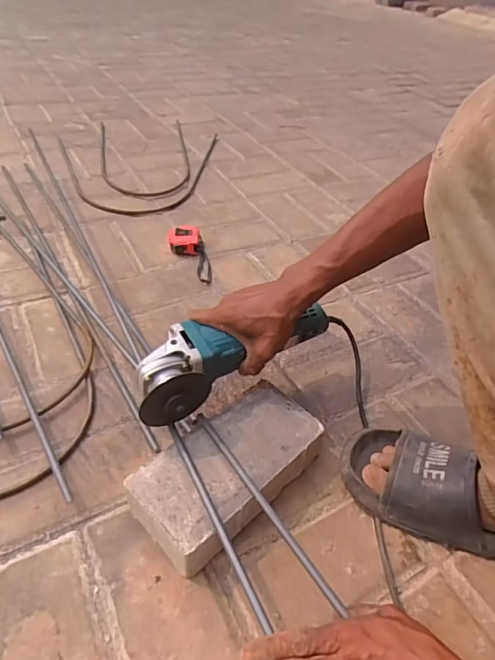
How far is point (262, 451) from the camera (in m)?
0.471
